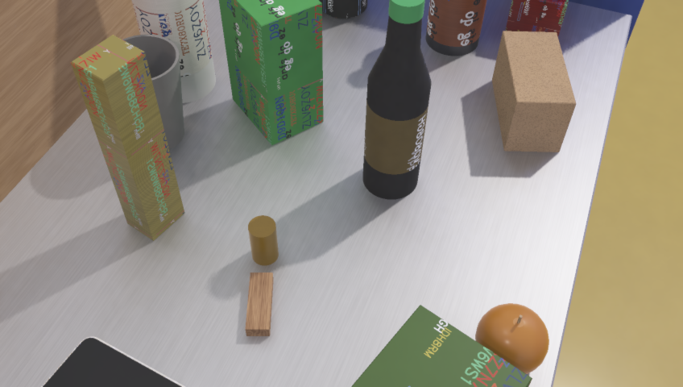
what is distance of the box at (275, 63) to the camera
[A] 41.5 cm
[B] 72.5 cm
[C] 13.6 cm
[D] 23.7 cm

[B]

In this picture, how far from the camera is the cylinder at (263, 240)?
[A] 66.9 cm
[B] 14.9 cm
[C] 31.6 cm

[A]

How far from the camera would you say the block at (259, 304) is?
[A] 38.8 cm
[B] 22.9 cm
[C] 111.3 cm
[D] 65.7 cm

[D]

